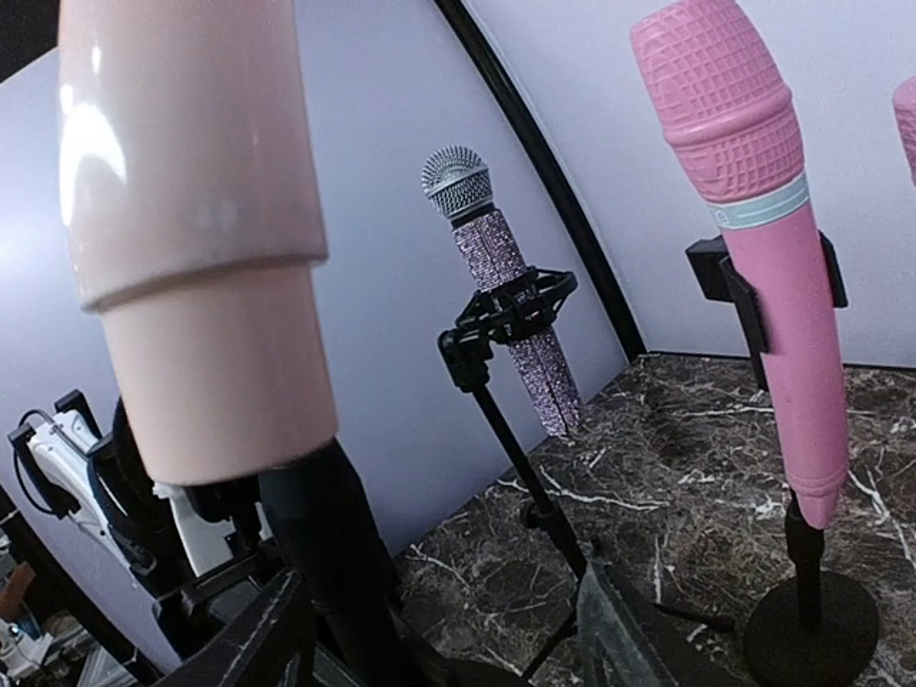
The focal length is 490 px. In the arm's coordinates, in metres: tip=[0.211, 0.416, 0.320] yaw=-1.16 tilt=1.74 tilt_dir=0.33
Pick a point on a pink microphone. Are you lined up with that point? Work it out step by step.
Pink microphone: at (720, 93)
Going straight down, the gripper lands: below the image
Error right in the image ≈ 0.118 m
Error up in the image ≈ 0.043 m
Image right, in the arm's axes = (cos(yaw), sin(yaw)) = (cos(-1.16), sin(-1.16)) = (0.399, -0.917)
Image up, in the arm's axes = (-sin(yaw), cos(yaw)) = (0.917, 0.399)
Move = error right · image right + error up · image up = 0.118 · (0.399, -0.917) + 0.043 · (0.917, 0.399) = (0.087, -0.091) m
Goal = tip + move = (0.211, 0.416) + (0.087, -0.091) = (0.298, 0.325) m
Distance to move = √(0.087² + (-0.091)²) = 0.126 m
Lined up (within 0.02 m)? 0.126 ≥ 0.02, so no
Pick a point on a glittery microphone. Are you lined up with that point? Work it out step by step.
Glittery microphone: at (455, 175)
Going straight down, the gripper lands: below the image
Error right in the image ≈ 0.053 m
Error up in the image ≈ 0.274 m
Image right, in the arm's axes = (cos(yaw), sin(yaw)) = (cos(-1.16), sin(-1.16)) = (0.399, -0.917)
Image up, in the arm's axes = (-sin(yaw), cos(yaw)) = (0.917, 0.399)
Move = error right · image right + error up · image up = 0.053 · (0.399, -0.917) + 0.274 · (0.917, 0.399) = (0.272, 0.061) m
Goal = tip + move = (0.211, 0.416) + (0.272, 0.061) = (0.483, 0.477) m
Distance to move = √(0.272² + 0.061²) = 0.279 m
Lined up (within 0.02 m)? 0.279 ≥ 0.02, so no
